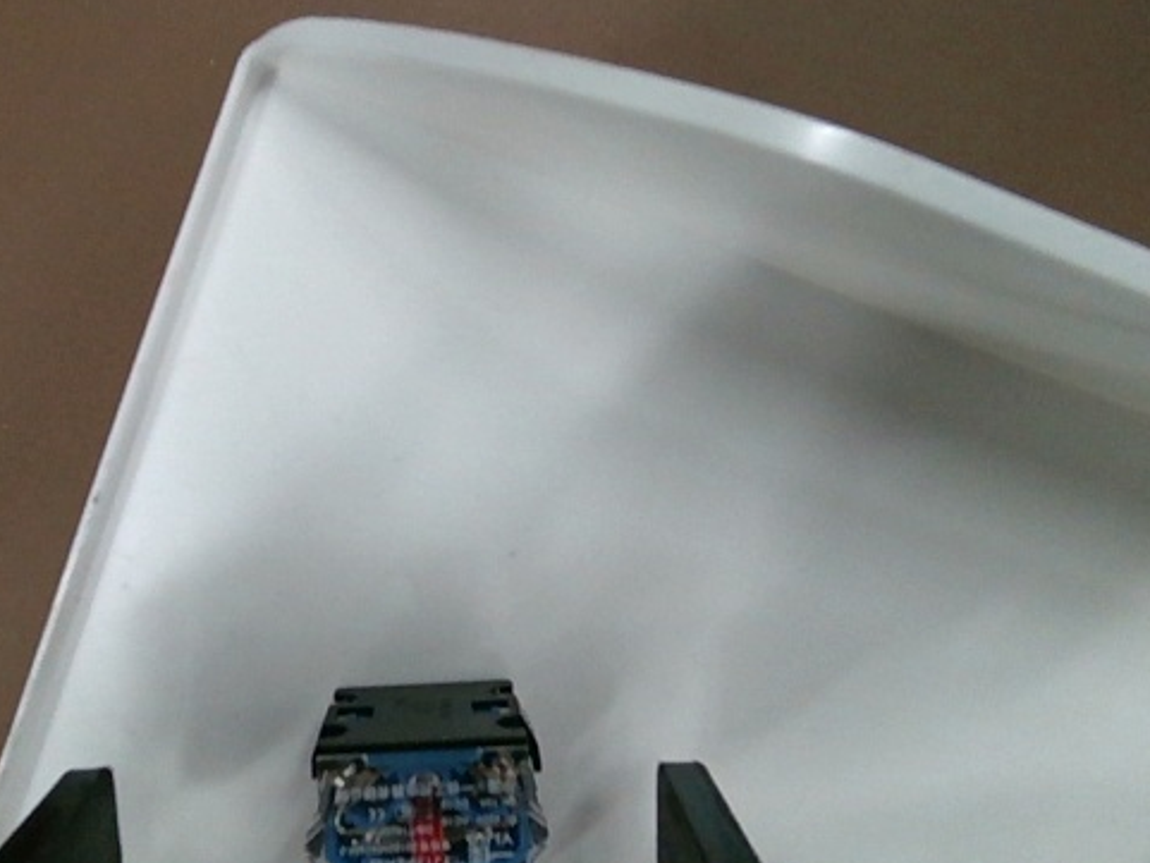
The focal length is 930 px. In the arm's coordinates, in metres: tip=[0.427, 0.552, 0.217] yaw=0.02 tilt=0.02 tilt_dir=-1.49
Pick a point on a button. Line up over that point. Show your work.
Button: pixel (421, 833)
Spot straight below the gripper: (387, 780)
Error right in the picture ~ 0.006 m
Error up in the picture ~ -0.001 m
Picture right, in the arm's axes = (cos(yaw), sin(yaw)) = (cos(0.02), sin(0.02)) = (1.000, 0.020)
Picture up, in the arm's axes = (-sin(yaw), cos(yaw)) = (-0.020, 1.000)
Move = error right * picture right + error up * picture up = 0.006 * (1.000, 0.020) + (-0.001) * (-0.020, 1.000) = (0.006, -0.001) m
Target = tip + move = (0.427, 0.552) + (0.006, -0.001) = (0.433, 0.551) m
Distance to move = sqrt(0.006**2 + (-0.001)**2) = 0.006 m
Lined up already (within 0.02 m)? 0.006 < 0.02, so yes
